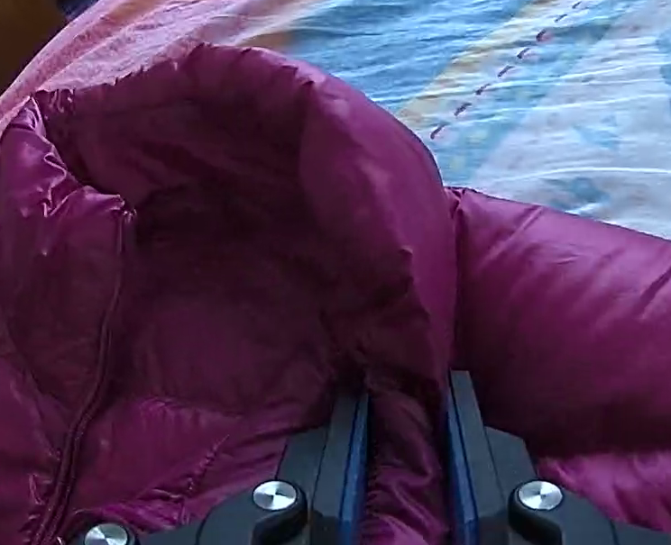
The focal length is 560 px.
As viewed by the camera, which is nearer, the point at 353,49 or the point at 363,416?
the point at 363,416

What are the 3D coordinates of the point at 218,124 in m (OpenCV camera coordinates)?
(-0.029, -0.036, 0.130)

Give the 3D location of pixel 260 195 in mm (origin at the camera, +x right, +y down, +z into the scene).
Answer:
(-18, -19, 133)

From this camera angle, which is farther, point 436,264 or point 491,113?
point 491,113

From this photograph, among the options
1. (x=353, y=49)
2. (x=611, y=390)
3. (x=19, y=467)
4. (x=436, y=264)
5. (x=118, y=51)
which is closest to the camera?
(x=611, y=390)

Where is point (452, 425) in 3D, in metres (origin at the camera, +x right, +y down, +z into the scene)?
(0.020, 0.027, 0.092)

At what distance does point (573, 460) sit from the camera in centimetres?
9.3

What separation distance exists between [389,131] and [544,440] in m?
0.073

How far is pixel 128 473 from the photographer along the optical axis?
0.422ft

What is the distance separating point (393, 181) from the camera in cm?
11.1

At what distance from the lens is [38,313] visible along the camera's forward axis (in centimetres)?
15.3

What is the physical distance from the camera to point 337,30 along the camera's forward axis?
9.51 inches

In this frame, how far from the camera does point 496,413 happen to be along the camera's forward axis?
0.103 meters

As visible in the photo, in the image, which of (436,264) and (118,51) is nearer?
(436,264)

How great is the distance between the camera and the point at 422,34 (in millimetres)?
216

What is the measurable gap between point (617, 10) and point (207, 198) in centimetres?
17.3

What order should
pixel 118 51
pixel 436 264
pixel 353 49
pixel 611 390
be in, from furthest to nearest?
pixel 118 51, pixel 353 49, pixel 436 264, pixel 611 390

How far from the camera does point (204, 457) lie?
0.397 ft

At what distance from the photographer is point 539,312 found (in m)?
0.103

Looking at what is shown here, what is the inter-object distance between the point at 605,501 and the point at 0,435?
16.5 centimetres

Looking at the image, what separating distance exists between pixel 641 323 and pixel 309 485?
6.5 centimetres

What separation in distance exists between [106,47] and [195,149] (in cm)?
27.7

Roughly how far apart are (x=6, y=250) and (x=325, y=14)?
0.182 m
